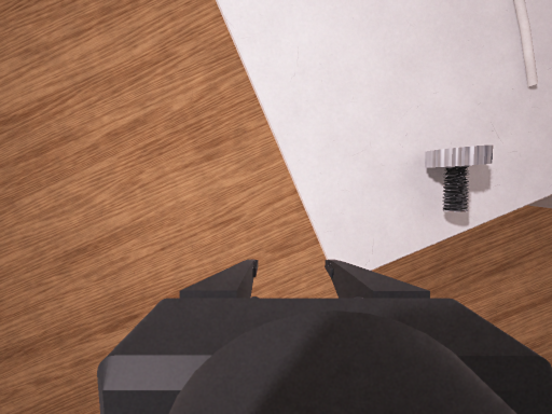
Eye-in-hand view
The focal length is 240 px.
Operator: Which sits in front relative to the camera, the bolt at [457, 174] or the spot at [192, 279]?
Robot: The bolt at [457, 174]
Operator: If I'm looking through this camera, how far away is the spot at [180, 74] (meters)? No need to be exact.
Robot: 0.79 m
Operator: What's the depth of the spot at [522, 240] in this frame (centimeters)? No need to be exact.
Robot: 89 cm
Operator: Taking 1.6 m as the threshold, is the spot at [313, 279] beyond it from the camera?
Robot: No
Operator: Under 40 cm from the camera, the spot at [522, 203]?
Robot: Yes
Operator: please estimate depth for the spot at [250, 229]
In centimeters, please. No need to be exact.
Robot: 87 cm
